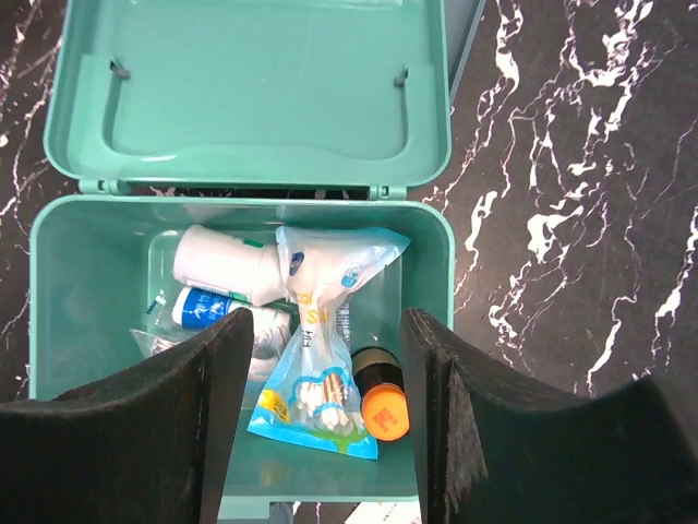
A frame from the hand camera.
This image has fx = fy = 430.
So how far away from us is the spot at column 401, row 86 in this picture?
26.4 cm
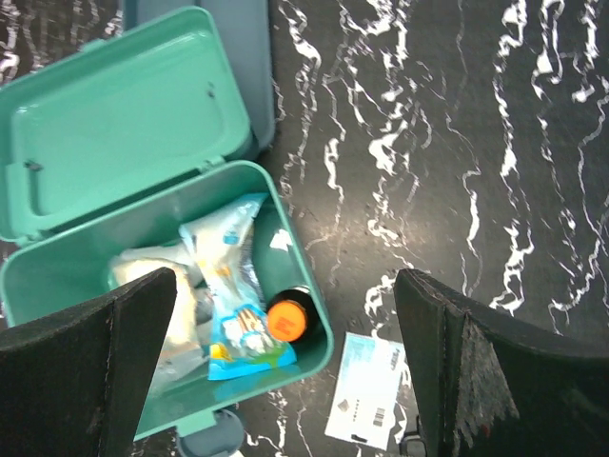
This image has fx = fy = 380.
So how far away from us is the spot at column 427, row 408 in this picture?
11.3 cm
